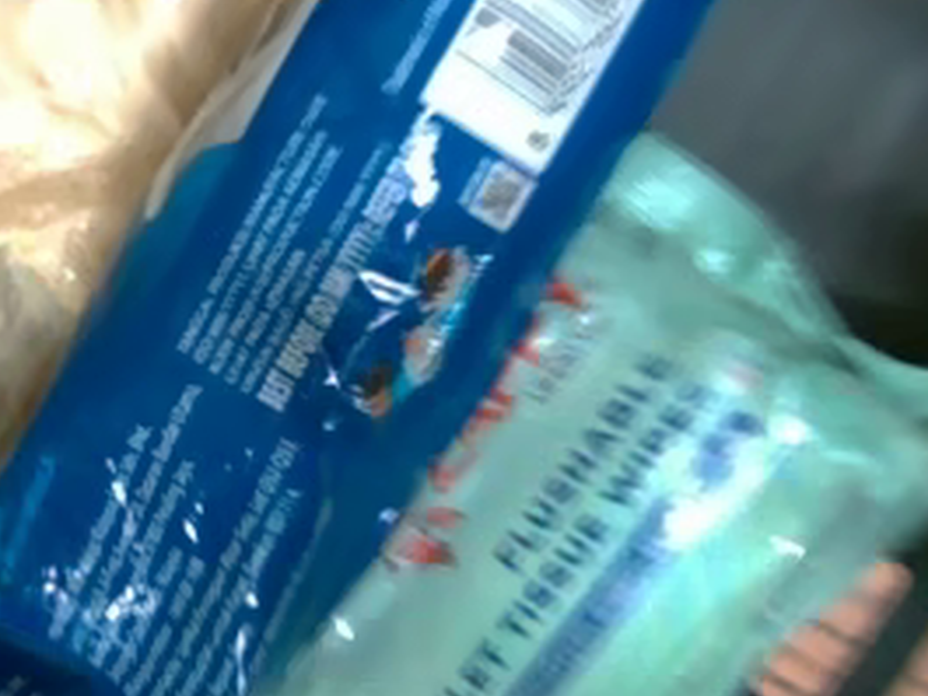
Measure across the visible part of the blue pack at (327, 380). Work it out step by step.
True size ≈ 4.5 cm
Opposite edges: (128, 260), (442, 450)
Size in the image = √((442 − 128)² + (450 − 260)²) = 367 px
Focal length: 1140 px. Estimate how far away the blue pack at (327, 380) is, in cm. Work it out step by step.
Distance from the camera = focal length × true size / size in the image = 1140 × 4.5 / 367 = 14.0 cm
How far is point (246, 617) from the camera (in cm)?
13.8
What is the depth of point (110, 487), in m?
0.14
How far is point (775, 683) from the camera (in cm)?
15.8
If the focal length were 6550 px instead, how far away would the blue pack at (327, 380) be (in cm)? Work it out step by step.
Distance from the camera = focal length × true size / size in the image = 6550 × 4.5 / 367 = 80.3 cm
